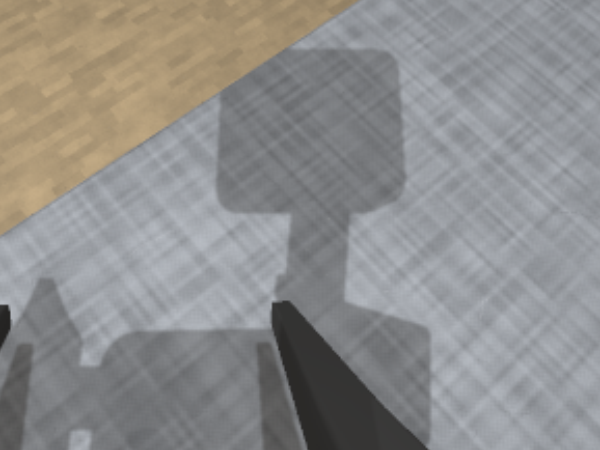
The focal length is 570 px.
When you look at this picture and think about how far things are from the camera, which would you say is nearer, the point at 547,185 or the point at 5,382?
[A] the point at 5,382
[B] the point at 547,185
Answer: [A] the point at 5,382
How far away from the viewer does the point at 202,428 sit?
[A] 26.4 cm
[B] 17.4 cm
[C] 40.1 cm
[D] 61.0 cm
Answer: [B] 17.4 cm
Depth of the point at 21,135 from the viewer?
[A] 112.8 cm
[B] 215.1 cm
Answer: [A] 112.8 cm
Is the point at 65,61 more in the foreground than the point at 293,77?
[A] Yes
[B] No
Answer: [B] No
